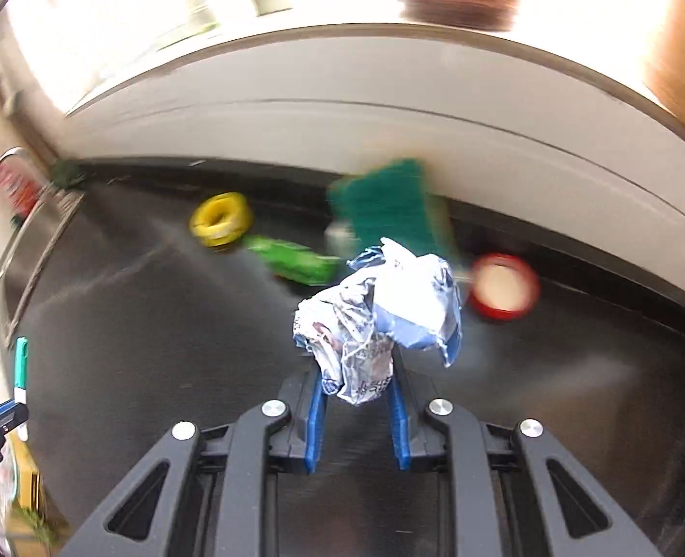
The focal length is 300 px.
So how far is the surface at <136, 392> from the surface at <361, 139>?
A: 136 mm
B: 288 mm
B
From this vantage point, how far off is the surface at <361, 139>?
A: 195 mm
B: 57 mm
C: 105 mm
A
Taking the surface at <505, 55> as the reference, how far behind it is the surface at <356, 490> in depth?
A: 91 mm
B: 57 mm
B
What's nearer the camera in this picture, the surface at <443, 445> or the surface at <136, 392>?
A: the surface at <136, 392>
B: the surface at <443, 445>
B
When you look at this picture and think about how far things are from the camera, which would you say is nearer, the surface at <172, 303> or the surface at <282, 346>?
A: the surface at <282, 346>
B: the surface at <172, 303>
A
How far is the surface at <356, 490> from the surface at <505, 55>?
A: 155 mm
B: 264 mm
B
